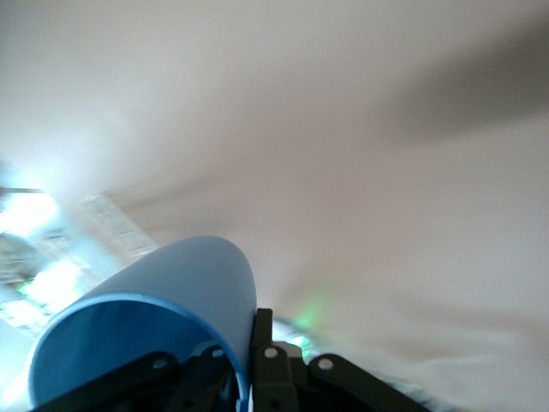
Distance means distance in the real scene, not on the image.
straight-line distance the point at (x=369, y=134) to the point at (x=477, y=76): 12.4 centimeters
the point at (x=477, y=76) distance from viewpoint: 30.4 centimeters
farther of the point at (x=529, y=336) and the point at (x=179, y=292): The point at (x=529, y=336)
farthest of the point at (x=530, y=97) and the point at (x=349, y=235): The point at (x=349, y=235)
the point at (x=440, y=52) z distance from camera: 30.5 centimeters
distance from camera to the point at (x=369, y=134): 39.6 centimeters
